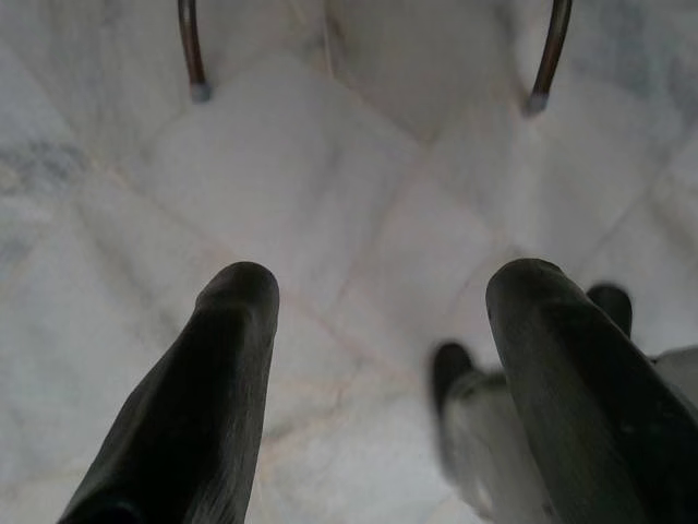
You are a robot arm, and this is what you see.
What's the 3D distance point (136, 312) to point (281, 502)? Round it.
Approx. 35 cm
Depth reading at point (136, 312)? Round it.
Approx. 63 cm
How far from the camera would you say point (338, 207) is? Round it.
Approx. 61 cm
